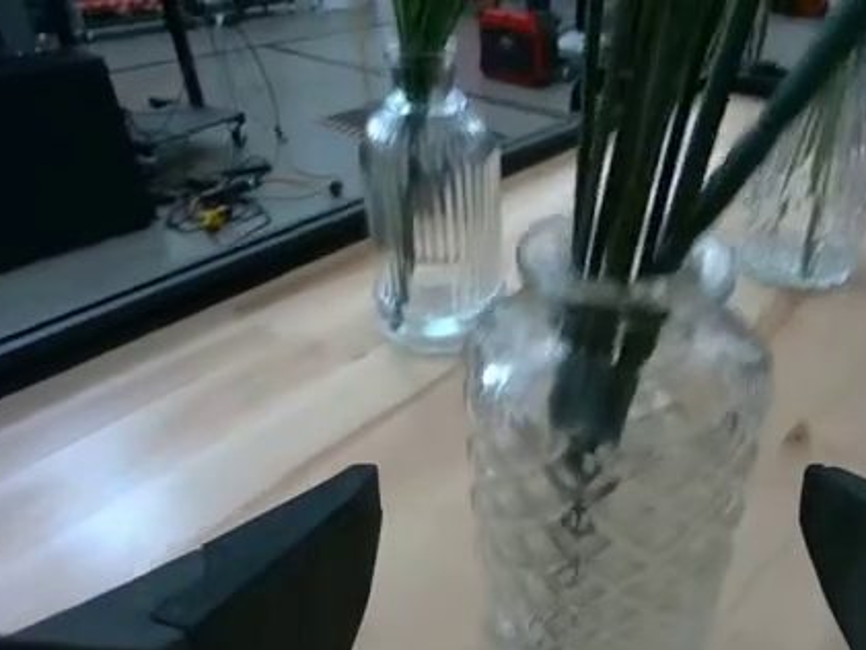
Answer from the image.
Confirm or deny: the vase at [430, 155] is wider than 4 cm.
yes
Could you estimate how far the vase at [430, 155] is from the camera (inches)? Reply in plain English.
The vase at [430, 155] lies at roughly 10.8 in from the camera.
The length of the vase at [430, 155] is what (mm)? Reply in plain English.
Based on the photo, the length of the vase at [430, 155] is estimated at 127 mm.
